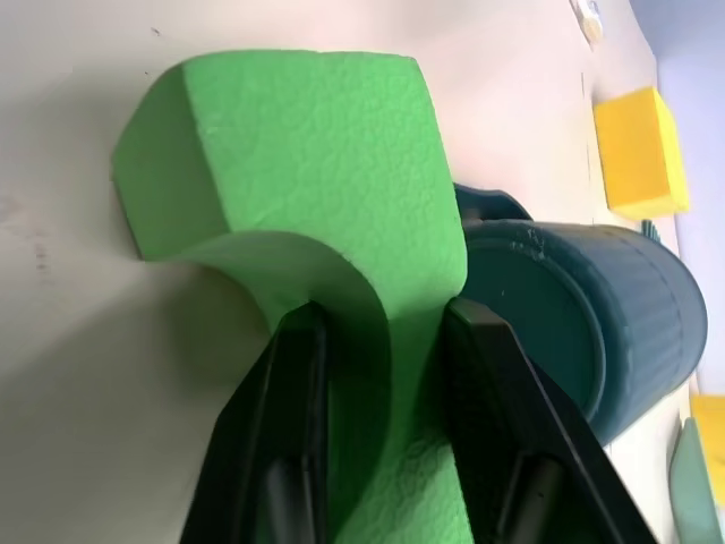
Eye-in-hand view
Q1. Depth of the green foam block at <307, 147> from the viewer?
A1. The depth is 6.9 cm.

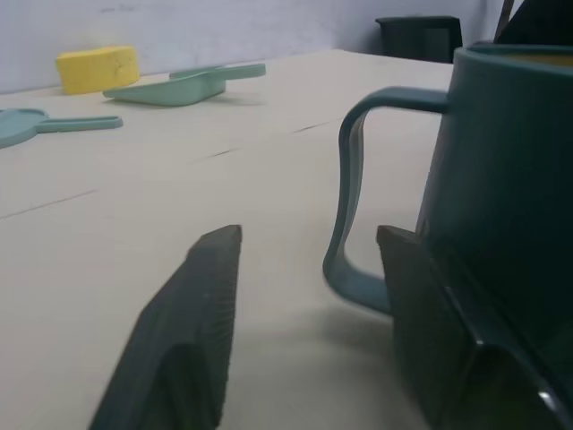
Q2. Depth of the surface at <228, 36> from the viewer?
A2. The depth is 64.3 cm.

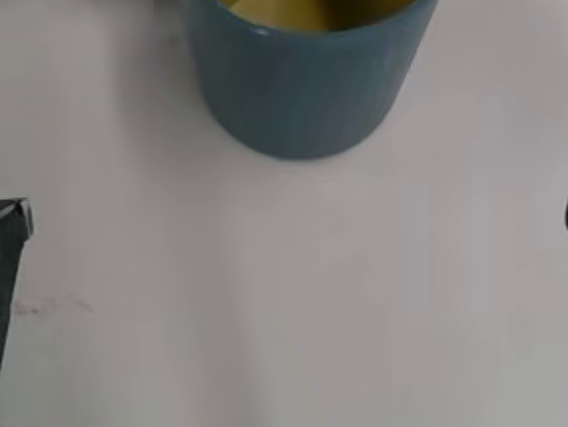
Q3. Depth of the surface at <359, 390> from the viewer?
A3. The depth is 24.4 cm.

